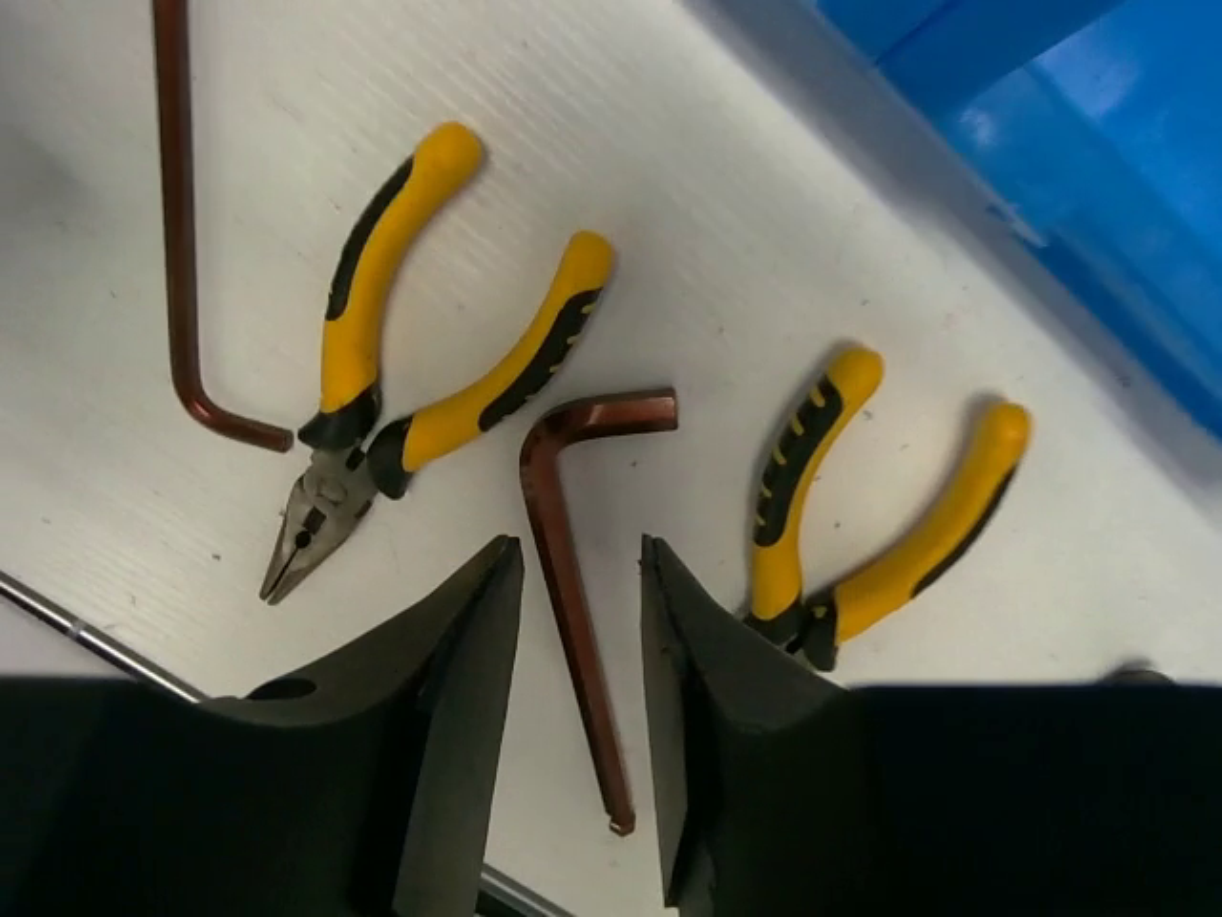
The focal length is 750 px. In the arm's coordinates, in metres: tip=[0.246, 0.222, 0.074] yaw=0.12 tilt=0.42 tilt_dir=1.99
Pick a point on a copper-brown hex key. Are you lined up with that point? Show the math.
Copper-brown hex key: pixel (634, 411)
Where the gripper would land: (616, 435)
Gap right in the picture ≈ 0.005 m
Gap up in the picture ≈ 0.007 m
Picture right, in the arm's axes = (cos(yaw), sin(yaw)) = (cos(0.12), sin(0.12)) = (0.993, 0.120)
Picture up, in the arm's axes = (-sin(yaw), cos(yaw)) = (-0.120, 0.993)
Move = gap right * picture right + gap up * picture up = 0.005 * (0.993, 0.120) + 0.007 * (-0.120, 0.993) = (0.004, 0.008) m
Goal = tip + move = (0.246, 0.222) + (0.004, 0.008) = (0.250, 0.230) m
Distance to move = sqrt(0.004^2 + 0.008^2) = 0.009 m
Lined up (within 0.02 m)? 0.009 < 0.02, so yes
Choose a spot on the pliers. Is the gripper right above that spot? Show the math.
Pliers: pixel (340, 482)
Where the gripper would land: (616, 435)
Gap right in the picture ≈ -0.079 m
Gap up in the picture ≈ -0.019 m
Picture right, in the arm's axes = (cos(yaw), sin(yaw)) = (cos(0.12), sin(0.12)) = (0.993, 0.120)
Picture up, in the arm's axes = (-sin(yaw), cos(yaw)) = (-0.120, 0.993)
Move = gap right * picture right + gap up * picture up = -0.079 * (0.993, 0.120) + (-0.019) * (-0.120, 0.993) = (-0.076, -0.028) m
Goal = tip + move = (0.246, 0.222) + (-0.076, -0.028) = (0.170, 0.194) m
Distance to move = sqrt((-0.076)^2 + (-0.028)^2) = 0.081 m
Lined up (within 0.02 m)? 0.081 >= 0.02, so no
